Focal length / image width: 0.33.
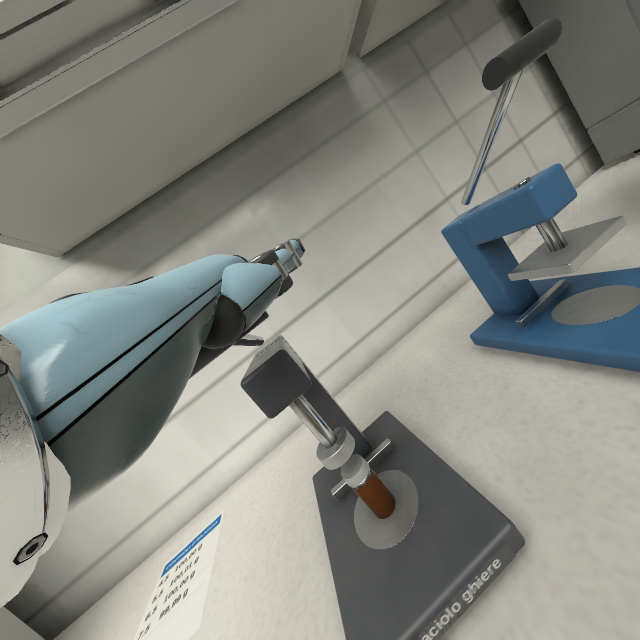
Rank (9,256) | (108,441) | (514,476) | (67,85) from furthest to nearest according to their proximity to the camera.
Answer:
(9,256), (67,85), (514,476), (108,441)

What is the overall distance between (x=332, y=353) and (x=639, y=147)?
3.200 feet

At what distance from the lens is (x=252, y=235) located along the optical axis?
1.903 ft

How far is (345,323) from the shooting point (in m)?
0.627

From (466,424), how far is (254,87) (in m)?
0.698

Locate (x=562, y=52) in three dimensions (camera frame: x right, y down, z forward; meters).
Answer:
(0.640, -0.706, 0.638)

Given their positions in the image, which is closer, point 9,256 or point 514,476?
point 514,476

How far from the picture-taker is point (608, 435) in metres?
0.213

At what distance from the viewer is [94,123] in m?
0.352

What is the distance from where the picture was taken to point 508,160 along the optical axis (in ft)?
2.283

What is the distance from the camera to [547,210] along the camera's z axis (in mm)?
256

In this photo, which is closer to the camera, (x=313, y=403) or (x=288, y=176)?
(x=313, y=403)

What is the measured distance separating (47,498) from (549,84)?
4.012ft

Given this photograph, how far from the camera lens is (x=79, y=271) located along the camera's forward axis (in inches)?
20.50

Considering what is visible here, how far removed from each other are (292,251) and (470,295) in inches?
23.39

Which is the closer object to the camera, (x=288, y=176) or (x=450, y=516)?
(x=450, y=516)

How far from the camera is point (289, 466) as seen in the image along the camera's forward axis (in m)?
0.497

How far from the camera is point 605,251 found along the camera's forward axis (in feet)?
1.365

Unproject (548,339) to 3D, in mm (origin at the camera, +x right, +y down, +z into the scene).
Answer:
(285, 24, 301)

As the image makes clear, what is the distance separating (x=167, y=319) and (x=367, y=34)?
84.1 cm

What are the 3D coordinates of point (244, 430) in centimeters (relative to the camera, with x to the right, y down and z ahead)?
(-18.5, 27.0, 59.1)

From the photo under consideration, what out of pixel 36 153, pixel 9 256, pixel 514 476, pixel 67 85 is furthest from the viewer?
pixel 9 256

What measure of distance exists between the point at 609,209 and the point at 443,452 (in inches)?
25.80
